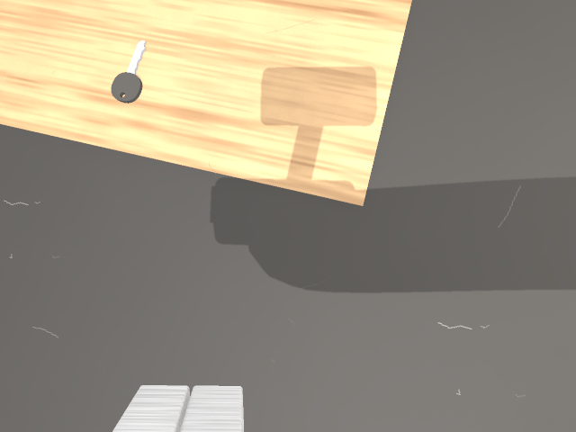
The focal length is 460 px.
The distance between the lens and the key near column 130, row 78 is 32.9 cm.
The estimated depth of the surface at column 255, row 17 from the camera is 32.7 cm.
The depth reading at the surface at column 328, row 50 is 31.6 cm.
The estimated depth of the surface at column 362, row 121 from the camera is 30.5 cm.
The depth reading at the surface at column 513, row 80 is 29.7 cm.
